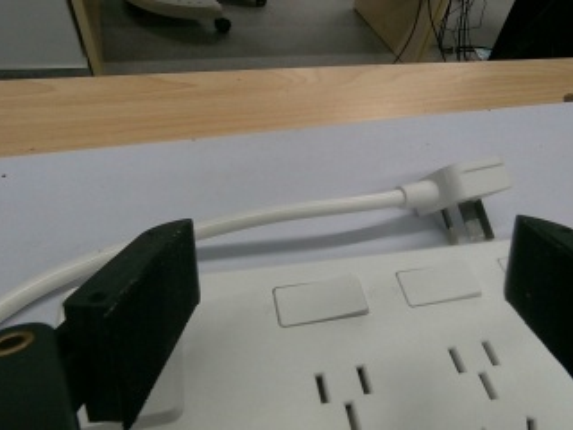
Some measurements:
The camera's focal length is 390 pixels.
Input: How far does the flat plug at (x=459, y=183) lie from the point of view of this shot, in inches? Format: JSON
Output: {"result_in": 6.3}
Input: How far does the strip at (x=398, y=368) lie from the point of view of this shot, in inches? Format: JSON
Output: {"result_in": 4.5}
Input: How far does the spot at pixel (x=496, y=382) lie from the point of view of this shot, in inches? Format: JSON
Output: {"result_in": 4.5}
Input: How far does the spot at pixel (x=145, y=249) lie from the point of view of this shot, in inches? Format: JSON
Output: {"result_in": 3.2}
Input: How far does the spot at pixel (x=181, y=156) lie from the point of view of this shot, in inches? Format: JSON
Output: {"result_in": 7.8}
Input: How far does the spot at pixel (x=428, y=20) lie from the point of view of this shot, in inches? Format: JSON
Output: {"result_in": 55.7}
